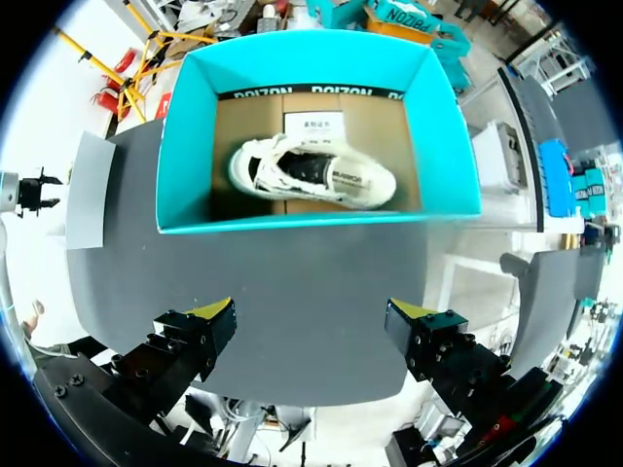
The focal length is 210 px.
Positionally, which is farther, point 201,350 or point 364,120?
point 364,120

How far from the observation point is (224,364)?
349 millimetres

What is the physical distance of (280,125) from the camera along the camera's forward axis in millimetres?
341

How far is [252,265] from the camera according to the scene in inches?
13.70

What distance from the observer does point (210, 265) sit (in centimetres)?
34.7

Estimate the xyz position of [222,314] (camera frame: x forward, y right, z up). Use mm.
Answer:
(91, -46, -42)

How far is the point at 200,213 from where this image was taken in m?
0.29

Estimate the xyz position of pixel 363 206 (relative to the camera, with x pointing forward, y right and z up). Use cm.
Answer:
(30.1, 7.6, 3.7)

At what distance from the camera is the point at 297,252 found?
0.35 metres

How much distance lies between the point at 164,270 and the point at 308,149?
1.216 ft

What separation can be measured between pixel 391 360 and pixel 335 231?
1.012 ft

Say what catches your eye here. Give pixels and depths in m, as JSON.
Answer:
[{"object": "white shoe", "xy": [311, 173], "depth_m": 0.276}]

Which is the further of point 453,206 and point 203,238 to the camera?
point 203,238

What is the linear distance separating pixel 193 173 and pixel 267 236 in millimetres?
164

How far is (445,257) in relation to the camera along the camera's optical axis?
385mm

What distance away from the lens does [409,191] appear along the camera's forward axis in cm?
34.1

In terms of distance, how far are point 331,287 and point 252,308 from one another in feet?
0.49

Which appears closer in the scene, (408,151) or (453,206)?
(453,206)
